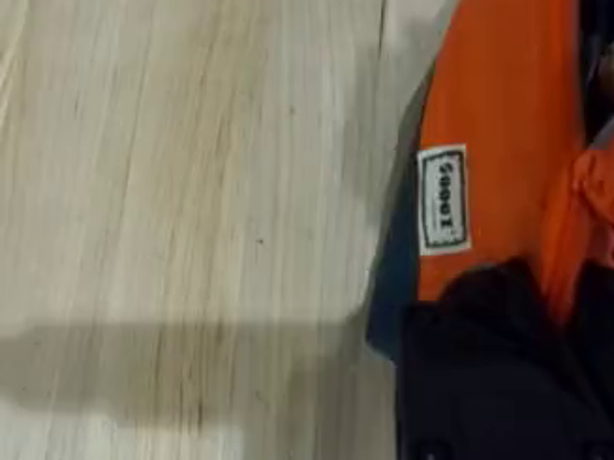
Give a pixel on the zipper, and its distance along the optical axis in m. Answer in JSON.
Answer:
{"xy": [596, 218], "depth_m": 0.177}

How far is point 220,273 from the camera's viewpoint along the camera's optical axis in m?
0.26

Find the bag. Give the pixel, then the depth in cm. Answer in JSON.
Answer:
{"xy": [494, 106], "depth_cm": 19.5}

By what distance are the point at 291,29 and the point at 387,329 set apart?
5.09 inches

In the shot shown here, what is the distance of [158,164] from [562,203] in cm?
15.3

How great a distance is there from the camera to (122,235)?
25.8 cm

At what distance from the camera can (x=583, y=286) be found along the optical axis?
173 mm

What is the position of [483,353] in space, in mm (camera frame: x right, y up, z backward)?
(39, -27, -148)

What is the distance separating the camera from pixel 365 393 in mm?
252

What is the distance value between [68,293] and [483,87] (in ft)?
0.52

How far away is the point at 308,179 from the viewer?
10.61 inches

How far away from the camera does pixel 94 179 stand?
262 millimetres

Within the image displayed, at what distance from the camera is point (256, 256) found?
26.0 centimetres

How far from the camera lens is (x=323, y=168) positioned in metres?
0.27

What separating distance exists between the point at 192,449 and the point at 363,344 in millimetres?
70

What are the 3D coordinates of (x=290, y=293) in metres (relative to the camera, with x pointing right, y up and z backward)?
(-0.006, -0.024, -0.258)

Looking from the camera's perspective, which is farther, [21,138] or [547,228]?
[21,138]

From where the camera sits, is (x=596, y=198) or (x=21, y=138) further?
(x=21, y=138)

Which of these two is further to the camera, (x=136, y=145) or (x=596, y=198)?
(x=136, y=145)
